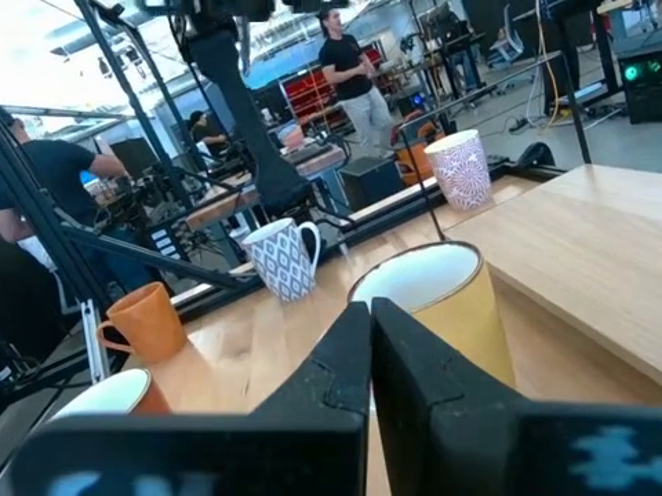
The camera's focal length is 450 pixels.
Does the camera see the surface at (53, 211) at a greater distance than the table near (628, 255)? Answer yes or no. Yes
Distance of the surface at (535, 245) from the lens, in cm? ~41.9 cm
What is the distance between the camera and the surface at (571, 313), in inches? ~12.3 in
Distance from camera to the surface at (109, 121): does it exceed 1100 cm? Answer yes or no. No
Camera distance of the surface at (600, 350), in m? ~0.327 m
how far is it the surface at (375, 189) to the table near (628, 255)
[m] ~2.326 m
